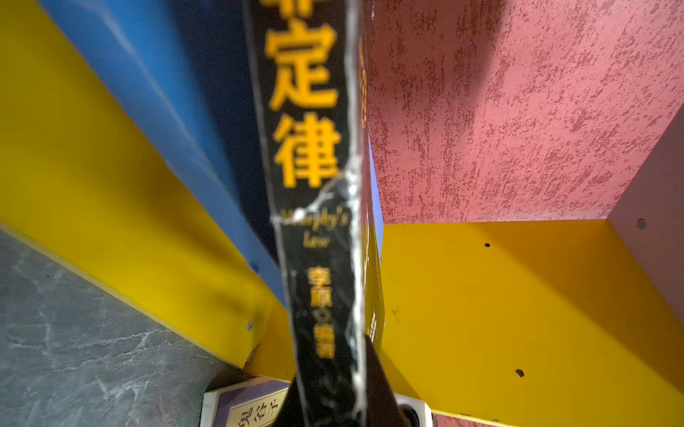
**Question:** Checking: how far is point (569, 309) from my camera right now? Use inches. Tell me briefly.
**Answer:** In camera coordinates, point (569, 309) has a depth of 8.9 in.

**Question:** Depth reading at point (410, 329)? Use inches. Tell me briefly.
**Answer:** Point (410, 329) appears at a camera distance of 9.9 in.

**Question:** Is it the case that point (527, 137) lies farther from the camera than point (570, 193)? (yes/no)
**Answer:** no

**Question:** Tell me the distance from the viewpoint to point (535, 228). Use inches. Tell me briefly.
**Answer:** In camera coordinates, point (535, 228) has a depth of 11.1 in.

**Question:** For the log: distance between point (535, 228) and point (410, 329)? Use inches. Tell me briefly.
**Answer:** The distance from point (535, 228) to point (410, 329) is 7.4 in.

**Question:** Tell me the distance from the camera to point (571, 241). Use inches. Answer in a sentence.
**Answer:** The distance from the camera to point (571, 241) comes out to 10.3 in.

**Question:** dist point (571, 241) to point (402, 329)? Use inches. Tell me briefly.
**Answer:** Between point (571, 241) and point (402, 329), the distance is 8.2 in.

